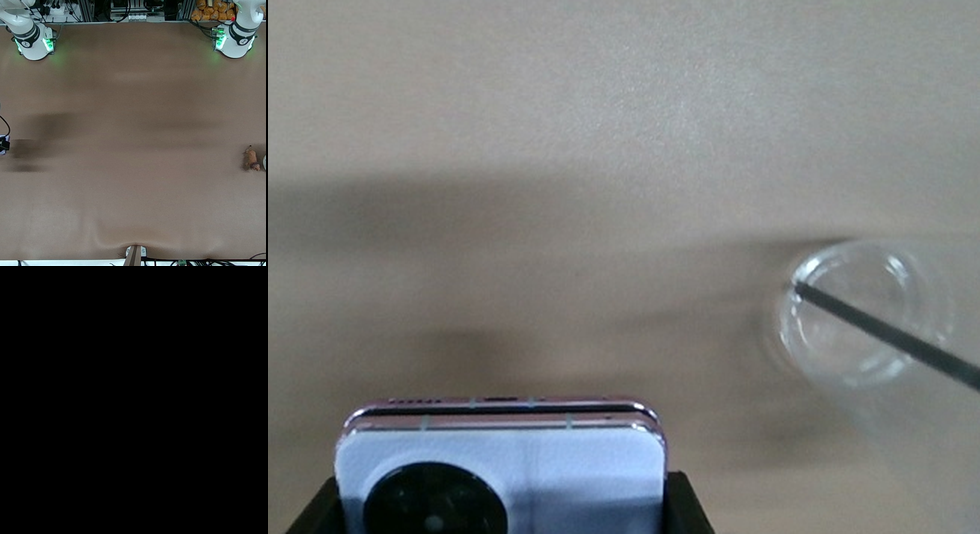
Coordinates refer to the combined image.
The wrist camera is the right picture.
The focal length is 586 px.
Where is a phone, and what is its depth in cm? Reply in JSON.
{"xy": [500, 503], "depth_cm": 12.6}
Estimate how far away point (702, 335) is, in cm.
23.3
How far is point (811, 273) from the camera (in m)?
0.229
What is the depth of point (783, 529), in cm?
25.3
